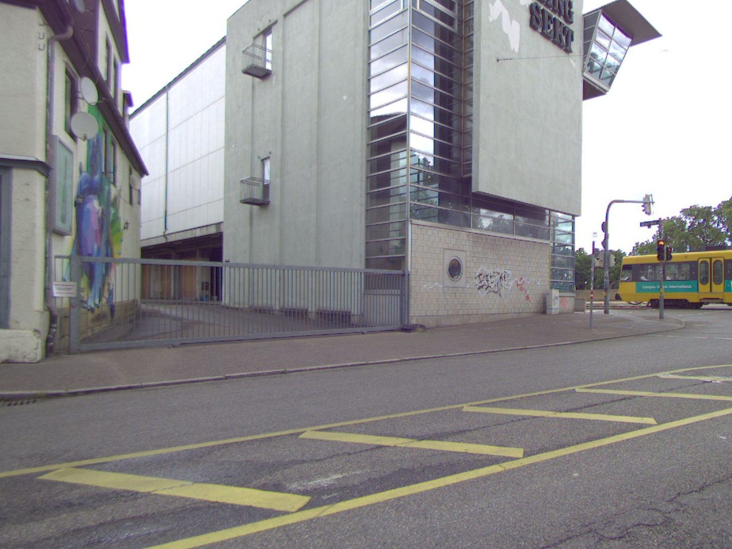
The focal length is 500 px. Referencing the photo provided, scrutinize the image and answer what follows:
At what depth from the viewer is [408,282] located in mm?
17616

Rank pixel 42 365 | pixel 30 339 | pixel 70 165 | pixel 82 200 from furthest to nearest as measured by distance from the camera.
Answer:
pixel 82 200
pixel 70 165
pixel 30 339
pixel 42 365

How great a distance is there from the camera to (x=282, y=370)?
936 cm

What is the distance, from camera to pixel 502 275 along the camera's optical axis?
21144 millimetres

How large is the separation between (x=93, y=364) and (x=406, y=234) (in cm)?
1069

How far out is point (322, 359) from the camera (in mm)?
10218

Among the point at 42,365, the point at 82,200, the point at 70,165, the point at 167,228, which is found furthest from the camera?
the point at 167,228

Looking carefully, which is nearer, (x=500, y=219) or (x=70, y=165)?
(x=70, y=165)

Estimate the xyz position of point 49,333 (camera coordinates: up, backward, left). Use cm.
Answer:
(-114, -1069, 633)

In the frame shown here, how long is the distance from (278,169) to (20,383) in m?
17.1

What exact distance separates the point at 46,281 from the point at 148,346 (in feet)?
7.60

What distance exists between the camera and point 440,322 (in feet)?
60.6

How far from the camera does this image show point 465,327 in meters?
16.4

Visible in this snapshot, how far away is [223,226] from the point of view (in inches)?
1111

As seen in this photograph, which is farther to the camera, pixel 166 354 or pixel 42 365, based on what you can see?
pixel 166 354

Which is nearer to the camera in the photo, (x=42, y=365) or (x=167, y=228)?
(x=42, y=365)

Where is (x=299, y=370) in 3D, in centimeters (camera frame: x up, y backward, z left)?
(-168, -928, 120)

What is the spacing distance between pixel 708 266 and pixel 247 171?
89.1 ft

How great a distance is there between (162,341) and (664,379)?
1085cm

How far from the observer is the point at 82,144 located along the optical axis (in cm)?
1420

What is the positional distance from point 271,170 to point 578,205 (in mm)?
14852

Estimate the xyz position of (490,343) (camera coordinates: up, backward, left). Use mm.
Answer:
(-1714, -12697, -3217)

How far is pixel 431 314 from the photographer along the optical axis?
18.3 metres
